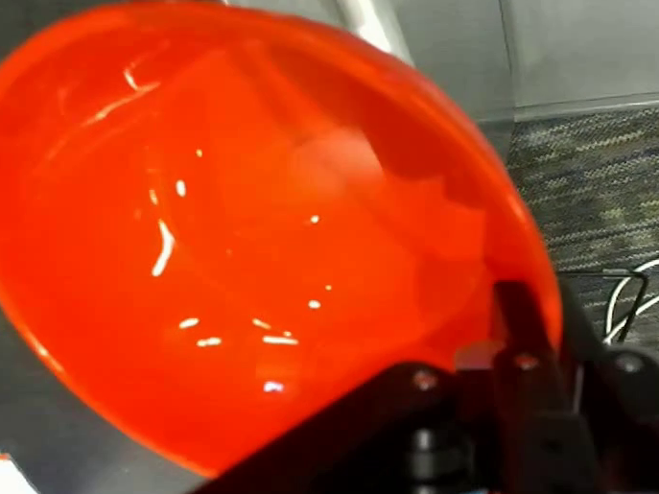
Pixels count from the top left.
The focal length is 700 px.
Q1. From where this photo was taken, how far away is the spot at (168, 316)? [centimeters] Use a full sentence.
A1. The spot at (168, 316) has a depth from the camera of 20.5 cm.

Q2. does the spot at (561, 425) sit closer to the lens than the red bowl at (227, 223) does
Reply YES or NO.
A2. YES

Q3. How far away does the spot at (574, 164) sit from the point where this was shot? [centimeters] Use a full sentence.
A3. The camera is separated from the spot at (574, 164) by 130.5 cm.

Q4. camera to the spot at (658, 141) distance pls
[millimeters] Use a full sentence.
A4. The range from the camera to the spot at (658, 141) is 1222 mm.

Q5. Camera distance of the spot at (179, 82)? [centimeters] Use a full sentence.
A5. The spot at (179, 82) sits 17.0 cm from the camera.

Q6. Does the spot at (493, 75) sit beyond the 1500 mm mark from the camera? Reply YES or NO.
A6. NO

